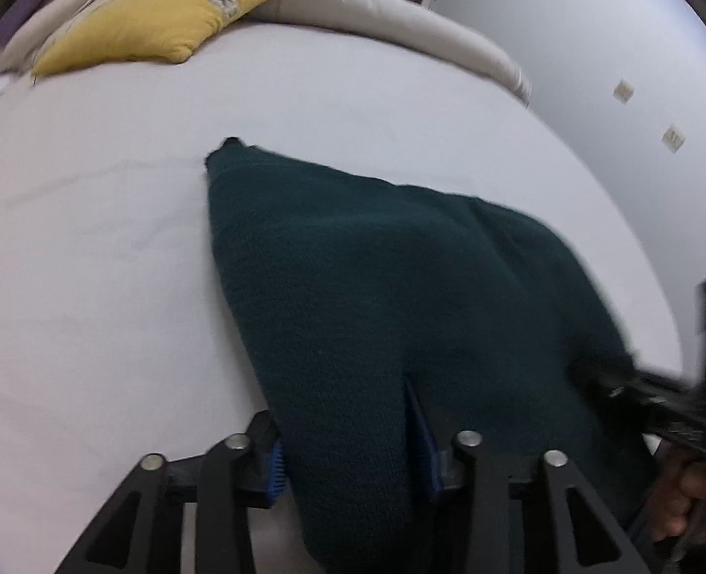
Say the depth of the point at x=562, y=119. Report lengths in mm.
1191 millimetres
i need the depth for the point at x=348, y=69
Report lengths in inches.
15.2 inches
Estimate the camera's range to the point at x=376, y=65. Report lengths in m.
0.443 metres
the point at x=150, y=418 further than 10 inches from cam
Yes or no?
no
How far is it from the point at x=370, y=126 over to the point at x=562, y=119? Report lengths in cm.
164.9 centimetres
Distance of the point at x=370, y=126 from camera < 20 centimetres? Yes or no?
no
